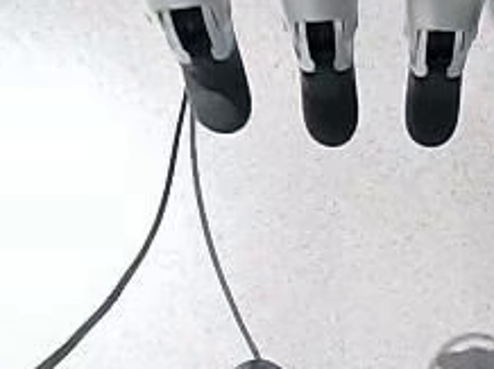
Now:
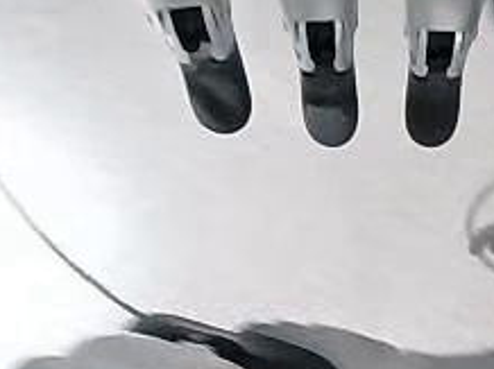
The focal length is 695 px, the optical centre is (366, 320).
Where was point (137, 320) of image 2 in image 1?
[247, 355]
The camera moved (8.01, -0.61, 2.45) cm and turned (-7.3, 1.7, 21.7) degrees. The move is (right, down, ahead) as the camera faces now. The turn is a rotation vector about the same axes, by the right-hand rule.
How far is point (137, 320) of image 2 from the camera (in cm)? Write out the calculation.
Same point in image 1: (247, 355)
Lens distortion: small
Without the rotation = (247, 355) rotated by (7.3, -1.7, -21.7) degrees = (231, 314)
Disparity in x = 231 − 137 = 94 px
Pixels from centre = 231 − 366 = -135 px
Depth = (focal length × move right − pixels from centre × move ahead) ÷ disparity = (695 × 8.01 − (-135) × 2.45) ÷ 94 = (5566.95 − (-330.75)) ÷ 94 = 5897.7 ÷ 94 = 62.7 cm
